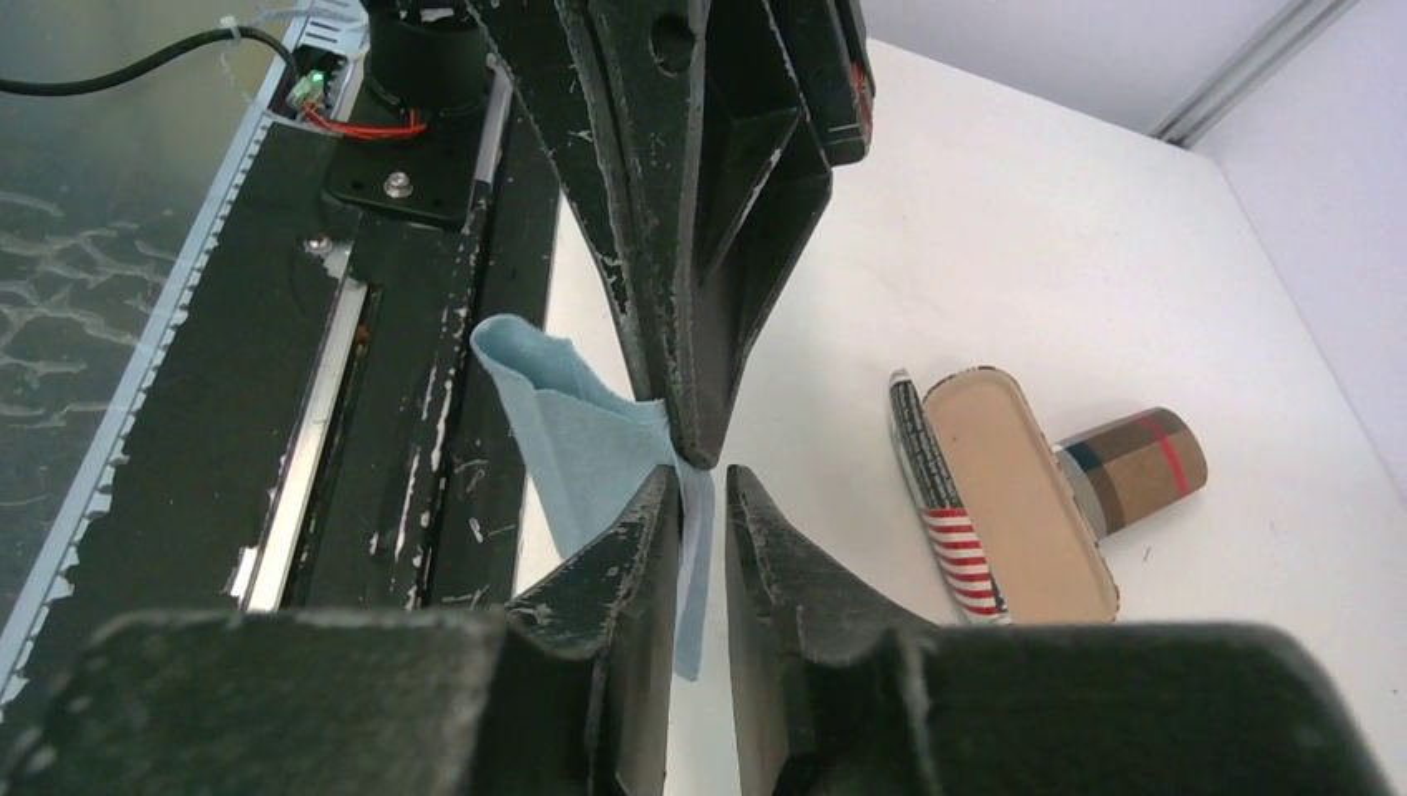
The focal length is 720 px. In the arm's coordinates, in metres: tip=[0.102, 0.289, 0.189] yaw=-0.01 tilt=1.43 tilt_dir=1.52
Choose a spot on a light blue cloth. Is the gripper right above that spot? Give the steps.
Light blue cloth: pixel (593, 438)
Where the gripper would land: (700, 480)
Gap right in the picture ≈ -0.022 m
Gap up in the picture ≈ 0.009 m
Picture right, in the arm's axes = (cos(yaw), sin(yaw)) = (cos(-0.01), sin(-0.01)) = (1.000, -0.010)
Picture up, in the arm's axes = (-sin(yaw), cos(yaw)) = (0.010, 1.000)
Move = gap right × picture right + gap up × picture up = -0.022 × (1.000, -0.010) + 0.009 × (0.010, 1.000) = (-0.022, 0.009) m
New position = tip + move = (0.102, 0.289) + (-0.022, 0.009) = (0.080, 0.298) m
Length of the move = √((-0.022)² + 0.009²) = 0.024 m
Lined up (within 0.02 m)? 0.024 ≥ 0.02, so no
